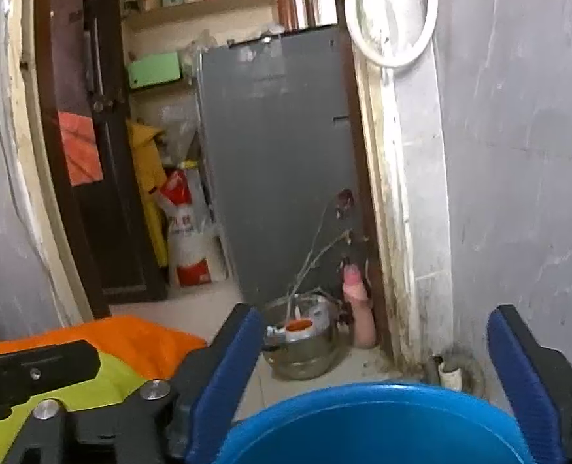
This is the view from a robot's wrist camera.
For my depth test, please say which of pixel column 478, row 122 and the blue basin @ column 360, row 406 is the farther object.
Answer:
pixel column 478, row 122
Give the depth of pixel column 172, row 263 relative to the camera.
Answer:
about 167.9 centimeters
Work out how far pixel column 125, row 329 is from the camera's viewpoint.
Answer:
about 36.4 centimeters
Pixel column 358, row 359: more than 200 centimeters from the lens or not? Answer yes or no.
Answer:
no
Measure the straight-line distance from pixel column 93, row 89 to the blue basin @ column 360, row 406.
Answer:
about 148.2 centimeters
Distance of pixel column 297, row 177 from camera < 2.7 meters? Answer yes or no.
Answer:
yes
